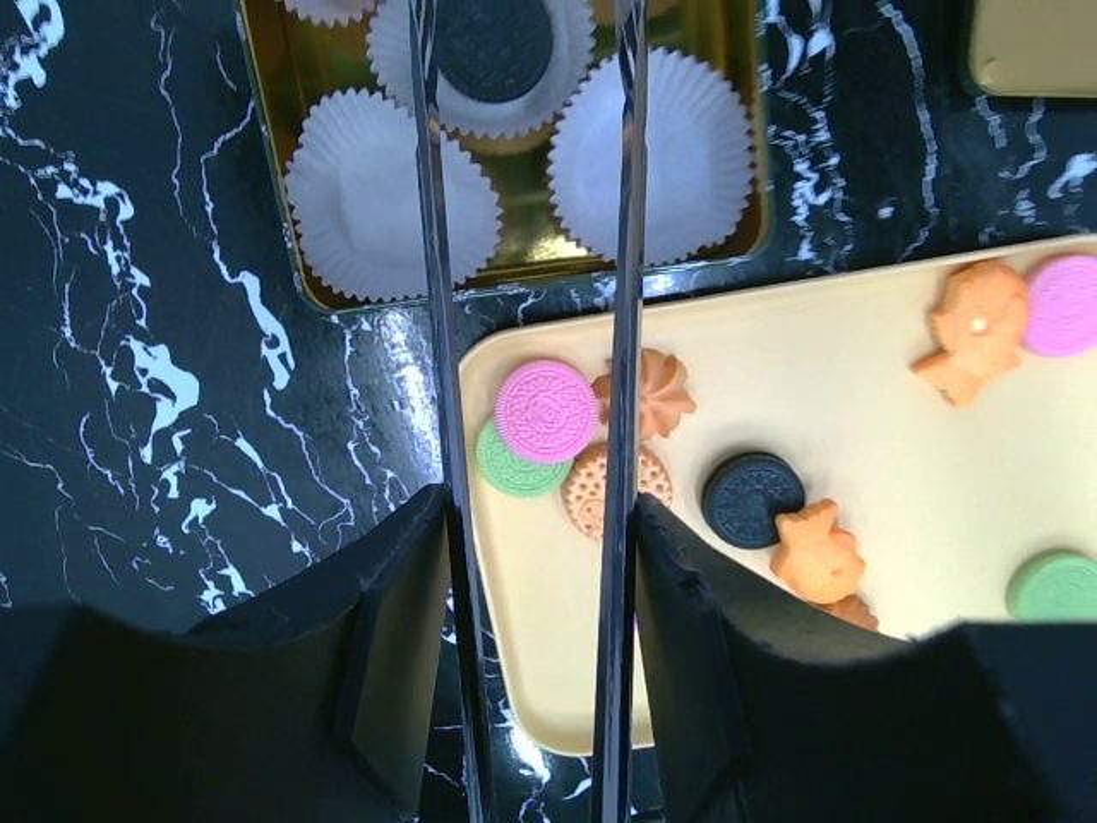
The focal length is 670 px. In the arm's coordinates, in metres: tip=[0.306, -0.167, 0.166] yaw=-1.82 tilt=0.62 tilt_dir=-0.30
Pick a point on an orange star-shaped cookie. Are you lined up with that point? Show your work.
Orange star-shaped cookie: pixel (816, 558)
Spot straight below the gripper: (534, 382)
Offset right in the picture ≈ 0.126 m
Offset up in the picture ≈ -0.076 m
Picture right, in the arm's axes = (cos(yaw), sin(yaw)) = (cos(-1.82), sin(-1.82)) = (-0.247, -0.969)
Picture up, in the arm's axes = (-sin(yaw), cos(yaw)) = (0.969, -0.247)
Move = offset right × picture right + offset up × picture up = 0.126 × (-0.247, -0.969) + (-0.076) × (0.969, -0.247) = (-0.105, -0.103) m
Goal = tip + move = (0.306, -0.167) + (-0.105, -0.103) = (0.201, -0.270) m
Distance to move = √((-0.105)² + (-0.103)²) = 0.147 m
Lined up (within 0.02 m)? 0.147 ≥ 0.02, so no
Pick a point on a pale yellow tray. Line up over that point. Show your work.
Pale yellow tray: pixel (950, 496)
Spot straight below the gripper: (534, 382)
Offset right in the picture ≈ 0.198 m
Offset up in the picture ≈ -0.056 m
Picture right, in the arm's axes = (cos(yaw), sin(yaw)) = (cos(-1.82), sin(-1.82)) = (-0.247, -0.969)
Picture up, in the arm's axes = (-sin(yaw), cos(yaw)) = (0.969, -0.247)
Move = offset right × picture right + offset up × picture up = 0.198 × (-0.247, -0.969) + (-0.056) × (0.969, -0.247) = (-0.103, -0.178) m
Goal = tip + move = (0.306, -0.167) + (-0.103, -0.178) = (0.203, -0.345) m
Distance to move = √((-0.103)² + (-0.178)²) = 0.206 m
Already lined up (within 0.02 m)? 0.206 ≥ 0.02, so no
